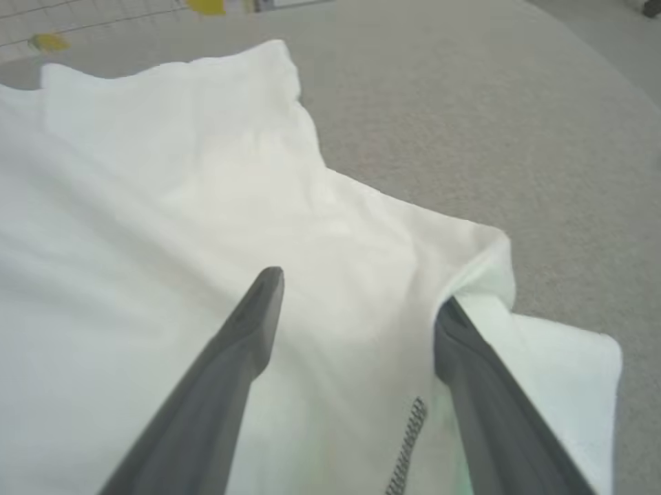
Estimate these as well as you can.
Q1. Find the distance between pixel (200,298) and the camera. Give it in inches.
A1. I'd say 6.4 inches.

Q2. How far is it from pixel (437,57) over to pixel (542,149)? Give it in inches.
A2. Just about 4.7 inches.

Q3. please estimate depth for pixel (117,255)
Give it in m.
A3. Around 0.175 meters.

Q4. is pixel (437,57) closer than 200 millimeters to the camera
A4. nope

